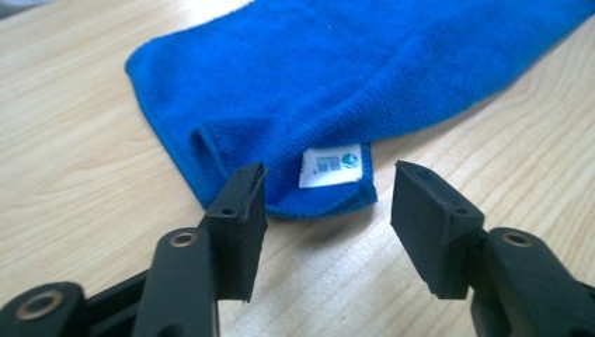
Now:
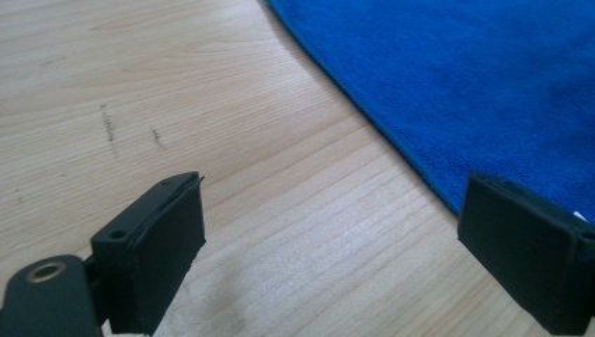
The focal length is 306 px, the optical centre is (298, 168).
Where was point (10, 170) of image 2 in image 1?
out of view
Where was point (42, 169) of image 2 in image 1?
out of view
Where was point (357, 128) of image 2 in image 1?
hidden
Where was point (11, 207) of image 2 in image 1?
out of view
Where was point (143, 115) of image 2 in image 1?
out of view
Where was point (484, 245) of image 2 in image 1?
on the gripper
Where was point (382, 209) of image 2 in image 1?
out of view
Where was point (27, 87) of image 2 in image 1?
out of view
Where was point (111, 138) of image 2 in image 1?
out of view
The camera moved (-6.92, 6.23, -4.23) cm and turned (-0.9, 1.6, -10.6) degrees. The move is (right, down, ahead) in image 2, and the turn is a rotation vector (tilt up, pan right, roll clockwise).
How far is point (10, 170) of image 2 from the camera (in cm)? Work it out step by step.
Same point in image 1: out of view, so can't triangulate
Depth ≈ 14.5 cm
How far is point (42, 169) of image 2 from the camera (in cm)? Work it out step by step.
Same point in image 1: out of view, so can't triangulate
Depth ≈ 14.6 cm
